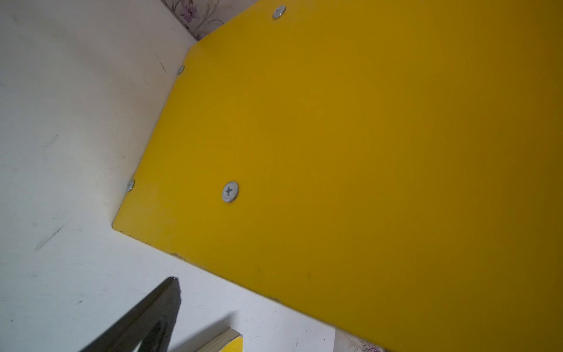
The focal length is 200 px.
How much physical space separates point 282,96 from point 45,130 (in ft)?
0.573

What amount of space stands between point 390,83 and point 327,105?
0.025 meters

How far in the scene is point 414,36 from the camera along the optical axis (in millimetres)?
77

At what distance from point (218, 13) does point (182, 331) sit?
0.354 metres

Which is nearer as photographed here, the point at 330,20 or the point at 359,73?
the point at 359,73

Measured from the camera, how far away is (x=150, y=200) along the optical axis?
0.151 metres

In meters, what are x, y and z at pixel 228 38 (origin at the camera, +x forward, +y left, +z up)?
(0.180, 0.045, 0.115)

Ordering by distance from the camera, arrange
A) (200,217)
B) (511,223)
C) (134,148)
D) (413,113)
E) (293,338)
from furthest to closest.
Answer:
1. (293,338)
2. (134,148)
3. (200,217)
4. (413,113)
5. (511,223)

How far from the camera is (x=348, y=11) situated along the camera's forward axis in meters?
0.104

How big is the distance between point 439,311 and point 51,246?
0.746 feet

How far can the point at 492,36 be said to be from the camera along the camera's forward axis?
6.1 centimetres

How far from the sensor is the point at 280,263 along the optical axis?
0.246 ft

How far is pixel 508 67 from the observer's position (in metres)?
0.056

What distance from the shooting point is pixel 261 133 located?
0.108 m

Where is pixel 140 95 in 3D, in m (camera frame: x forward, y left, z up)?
(0.192, 0.134, 0.071)

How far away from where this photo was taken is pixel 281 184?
88mm

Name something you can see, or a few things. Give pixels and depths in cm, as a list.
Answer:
- yellow-sided two-tier wooden bookshelf (365,152): 7.1 cm
